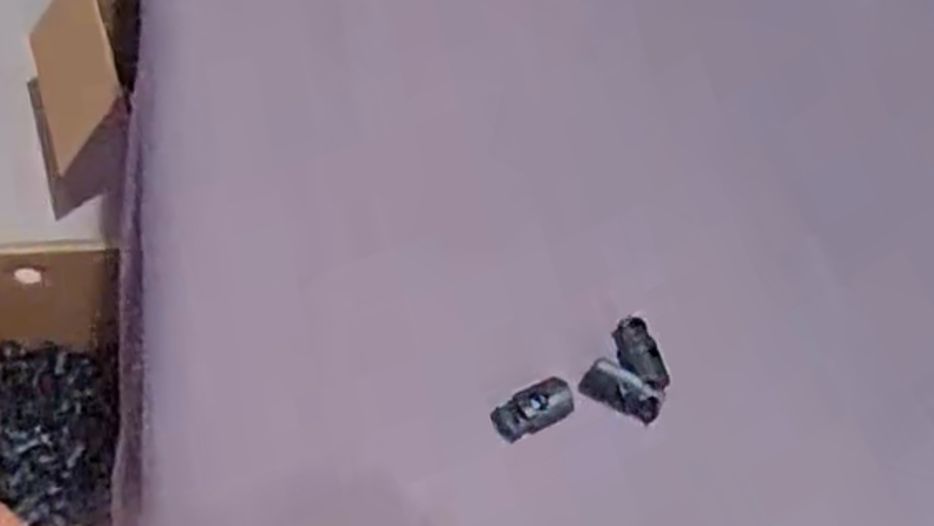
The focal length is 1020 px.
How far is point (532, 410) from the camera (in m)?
0.360
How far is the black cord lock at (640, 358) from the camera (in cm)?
38.2
